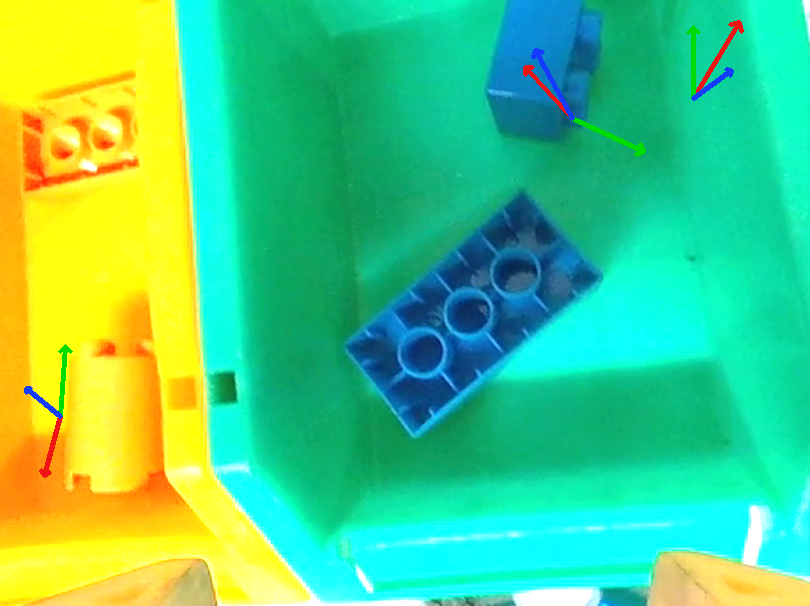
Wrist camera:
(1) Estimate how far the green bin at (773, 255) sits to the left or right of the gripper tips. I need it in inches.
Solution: 2.5 to the right
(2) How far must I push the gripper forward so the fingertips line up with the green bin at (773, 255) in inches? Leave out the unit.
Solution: 1.9
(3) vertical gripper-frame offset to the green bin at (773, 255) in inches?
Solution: 1.2 up
